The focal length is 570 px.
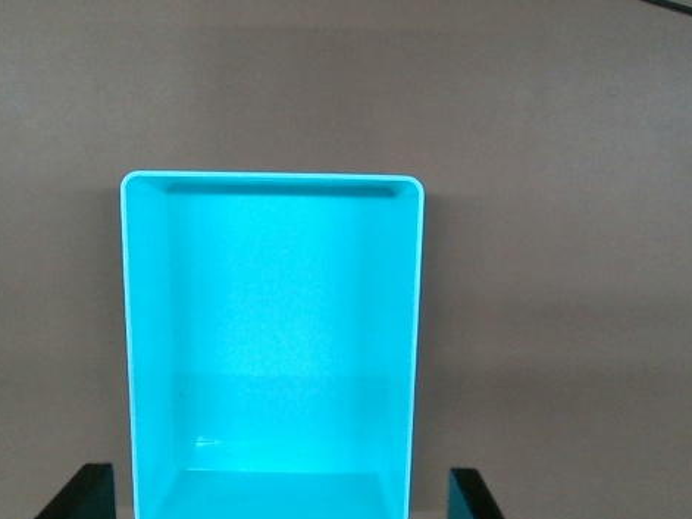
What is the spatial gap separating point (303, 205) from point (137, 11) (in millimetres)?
236

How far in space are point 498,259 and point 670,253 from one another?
173 millimetres

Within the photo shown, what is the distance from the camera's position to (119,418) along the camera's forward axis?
1.876 feet

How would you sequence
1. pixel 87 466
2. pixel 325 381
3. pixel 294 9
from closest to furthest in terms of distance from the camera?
pixel 87 466, pixel 294 9, pixel 325 381

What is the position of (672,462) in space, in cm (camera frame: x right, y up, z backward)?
(34.5, -21.5, -60.6)

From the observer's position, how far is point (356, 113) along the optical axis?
545 mm

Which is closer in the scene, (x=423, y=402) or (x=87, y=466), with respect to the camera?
(x=87, y=466)

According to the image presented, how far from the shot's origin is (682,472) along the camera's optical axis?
0.61 meters

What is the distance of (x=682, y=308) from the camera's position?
58.5 cm

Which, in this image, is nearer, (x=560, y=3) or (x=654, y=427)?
(x=560, y=3)

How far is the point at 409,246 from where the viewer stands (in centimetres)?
49.1

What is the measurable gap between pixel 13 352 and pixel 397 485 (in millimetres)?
403

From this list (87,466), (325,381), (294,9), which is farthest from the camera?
(325,381)

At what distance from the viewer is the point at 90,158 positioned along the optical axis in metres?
0.54

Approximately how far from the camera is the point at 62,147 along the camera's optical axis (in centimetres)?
53.5

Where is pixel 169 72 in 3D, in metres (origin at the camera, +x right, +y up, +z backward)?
(-0.166, 0.175, -0.531)

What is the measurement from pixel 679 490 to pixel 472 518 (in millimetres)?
619

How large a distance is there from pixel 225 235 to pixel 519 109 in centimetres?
30.7

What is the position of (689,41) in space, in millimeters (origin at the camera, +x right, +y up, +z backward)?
(325, 205, -551)

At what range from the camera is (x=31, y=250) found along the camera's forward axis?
0.55 metres

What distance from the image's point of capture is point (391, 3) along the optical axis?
0.53 meters

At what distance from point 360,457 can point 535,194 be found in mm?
319

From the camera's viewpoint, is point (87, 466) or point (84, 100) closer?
point (87, 466)
